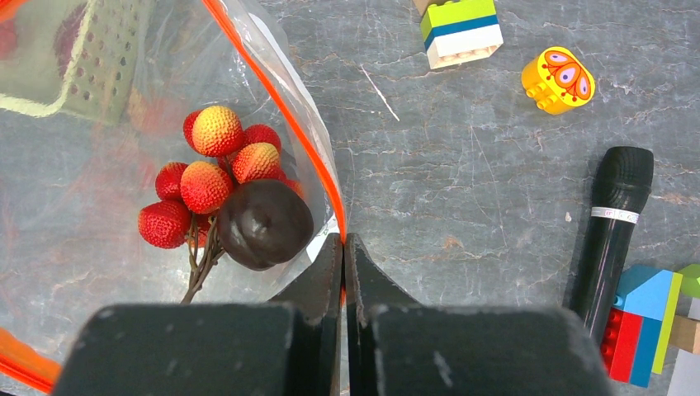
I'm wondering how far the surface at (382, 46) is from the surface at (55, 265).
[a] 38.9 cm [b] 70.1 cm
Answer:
a
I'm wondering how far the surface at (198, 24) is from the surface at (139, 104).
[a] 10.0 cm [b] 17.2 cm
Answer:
a
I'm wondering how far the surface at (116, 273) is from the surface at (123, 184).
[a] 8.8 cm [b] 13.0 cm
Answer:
a
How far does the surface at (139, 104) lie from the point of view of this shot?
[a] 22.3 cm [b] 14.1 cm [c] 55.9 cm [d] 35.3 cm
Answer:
d
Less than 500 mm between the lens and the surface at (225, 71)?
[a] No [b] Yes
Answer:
b
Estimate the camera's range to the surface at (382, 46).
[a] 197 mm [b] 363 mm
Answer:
b
